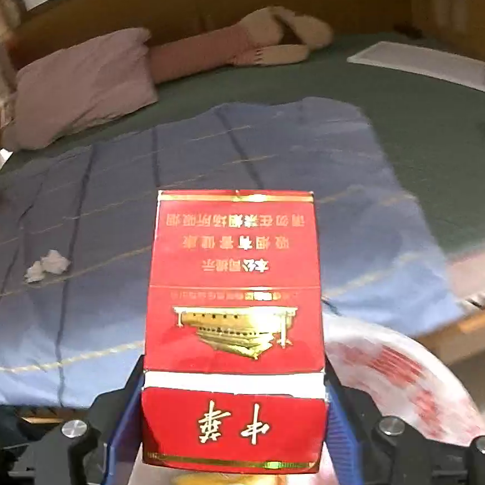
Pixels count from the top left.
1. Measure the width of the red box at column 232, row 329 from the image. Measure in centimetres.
about 5.4 centimetres
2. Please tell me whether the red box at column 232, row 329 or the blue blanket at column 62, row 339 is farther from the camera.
the blue blanket
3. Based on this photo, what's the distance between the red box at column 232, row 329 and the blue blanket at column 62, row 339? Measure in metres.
about 0.380 metres
